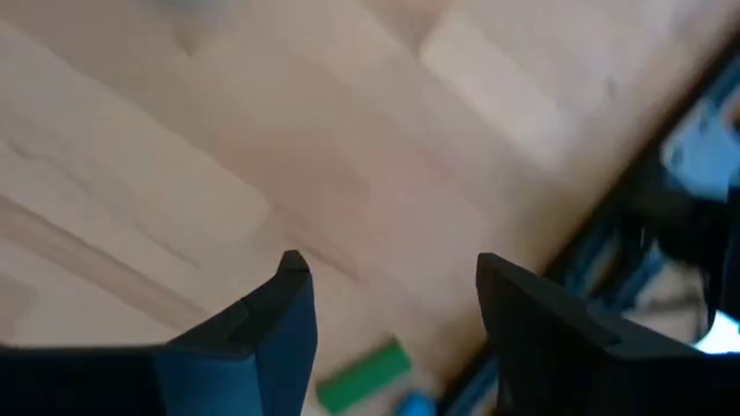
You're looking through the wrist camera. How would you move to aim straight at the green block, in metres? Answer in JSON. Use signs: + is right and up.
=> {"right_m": -0.003, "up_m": -0.170}
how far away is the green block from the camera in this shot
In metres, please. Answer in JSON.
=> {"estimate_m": 0.301}
